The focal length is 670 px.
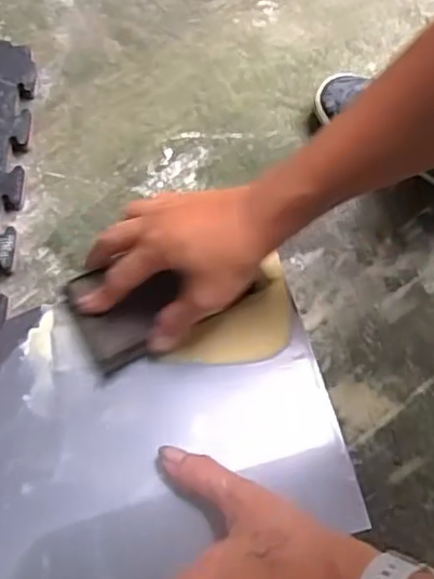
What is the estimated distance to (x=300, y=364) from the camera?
49.2cm

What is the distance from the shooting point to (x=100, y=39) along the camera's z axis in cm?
87.2

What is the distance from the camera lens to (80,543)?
453mm

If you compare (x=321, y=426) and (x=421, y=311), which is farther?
(x=421, y=311)

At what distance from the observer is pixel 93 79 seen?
2.801 ft

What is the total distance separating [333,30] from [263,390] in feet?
1.84

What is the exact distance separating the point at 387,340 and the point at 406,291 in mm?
60

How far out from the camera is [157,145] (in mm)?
819

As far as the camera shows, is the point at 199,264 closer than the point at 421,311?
Yes

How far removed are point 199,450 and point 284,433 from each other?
5.9 cm

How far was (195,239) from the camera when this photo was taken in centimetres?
44.4

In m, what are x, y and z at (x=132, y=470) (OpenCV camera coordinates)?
(-0.055, 0.114, 0.466)

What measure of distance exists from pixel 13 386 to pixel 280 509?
213mm

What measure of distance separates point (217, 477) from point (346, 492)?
0.293 ft

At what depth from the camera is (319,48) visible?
2.755 ft

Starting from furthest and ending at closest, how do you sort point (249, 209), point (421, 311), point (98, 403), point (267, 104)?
point (267, 104) → point (421, 311) → point (98, 403) → point (249, 209)

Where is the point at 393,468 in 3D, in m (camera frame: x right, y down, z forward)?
(0.176, 0.172, 0.698)

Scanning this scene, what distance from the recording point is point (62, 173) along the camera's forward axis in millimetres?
819

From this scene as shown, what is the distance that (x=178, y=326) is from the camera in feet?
1.57

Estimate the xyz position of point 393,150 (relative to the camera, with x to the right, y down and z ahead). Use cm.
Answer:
(10.7, -8.4, 39.1)

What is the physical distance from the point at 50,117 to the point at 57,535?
54.8 cm

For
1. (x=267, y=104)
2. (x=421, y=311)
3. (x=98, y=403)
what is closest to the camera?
(x=98, y=403)
